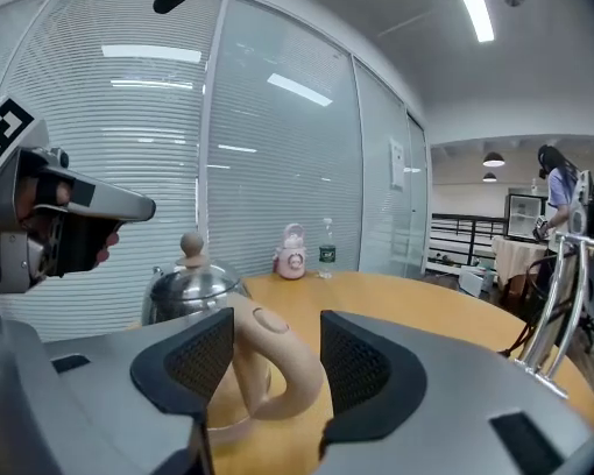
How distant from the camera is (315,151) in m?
0.915

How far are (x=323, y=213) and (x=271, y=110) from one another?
0.619 m

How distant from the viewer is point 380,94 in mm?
1319

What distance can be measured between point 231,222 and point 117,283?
1.718ft

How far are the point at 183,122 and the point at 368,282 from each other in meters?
0.936

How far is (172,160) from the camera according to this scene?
1.712ft

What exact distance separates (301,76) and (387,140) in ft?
3.307

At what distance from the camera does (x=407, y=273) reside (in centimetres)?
205.9

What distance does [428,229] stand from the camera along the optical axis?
2407 millimetres

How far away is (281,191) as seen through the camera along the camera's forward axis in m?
0.824

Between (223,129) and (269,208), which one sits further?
(269,208)

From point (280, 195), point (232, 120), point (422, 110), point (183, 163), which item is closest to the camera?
point (183, 163)

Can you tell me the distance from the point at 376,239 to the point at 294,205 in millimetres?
888

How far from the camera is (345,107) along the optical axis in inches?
40.54

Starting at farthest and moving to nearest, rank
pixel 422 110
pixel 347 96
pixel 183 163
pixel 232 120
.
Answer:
pixel 422 110 → pixel 347 96 → pixel 232 120 → pixel 183 163

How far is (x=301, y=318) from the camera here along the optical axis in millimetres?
405

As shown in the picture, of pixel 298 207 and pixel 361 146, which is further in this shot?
pixel 361 146

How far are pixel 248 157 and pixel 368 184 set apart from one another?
93.3cm

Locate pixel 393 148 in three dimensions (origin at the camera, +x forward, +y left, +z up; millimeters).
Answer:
(1473, -935, 825)

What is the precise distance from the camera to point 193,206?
0.603m

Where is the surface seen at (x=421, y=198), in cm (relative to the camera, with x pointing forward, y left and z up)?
(211.2, -167.4, 49.1)

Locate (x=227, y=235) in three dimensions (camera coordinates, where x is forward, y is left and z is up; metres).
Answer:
(0.701, 0.290, 0.005)

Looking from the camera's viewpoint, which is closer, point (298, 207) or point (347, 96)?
point (298, 207)
